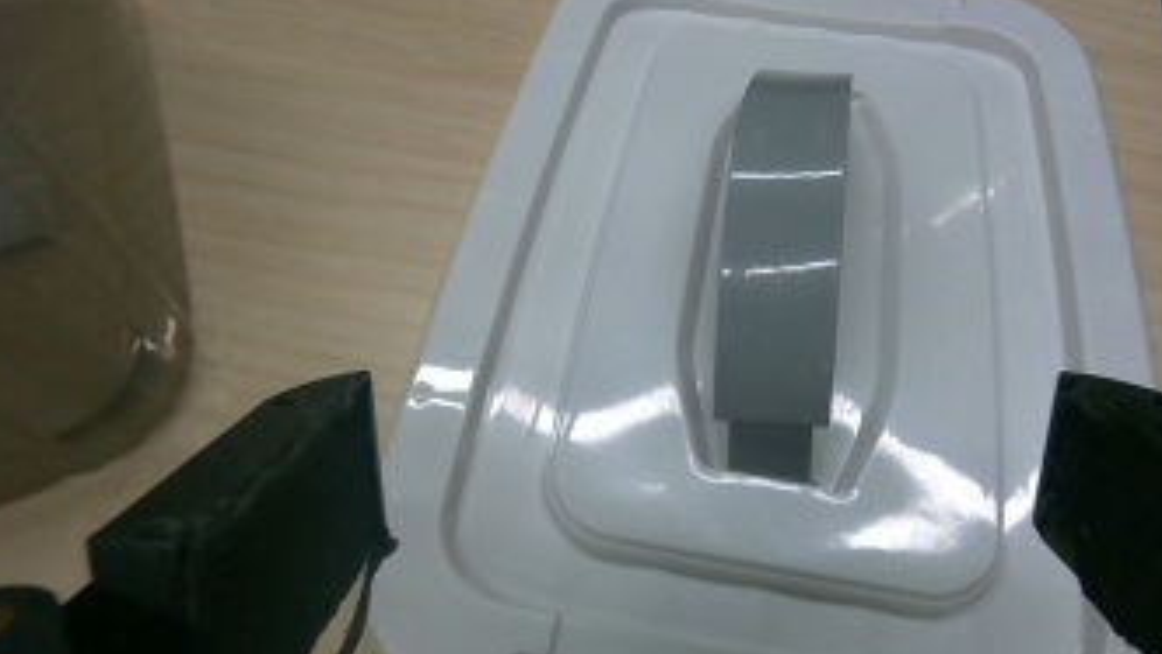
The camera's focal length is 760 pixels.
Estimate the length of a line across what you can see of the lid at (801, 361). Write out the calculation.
Real size ≈ 17.4 cm
Edge pixels: (421, 361), (1149, 361)
Size in pixels = 1149 − 421 = 728 px
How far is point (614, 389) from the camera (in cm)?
18.3
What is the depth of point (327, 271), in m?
0.203
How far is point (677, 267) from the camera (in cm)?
20.5
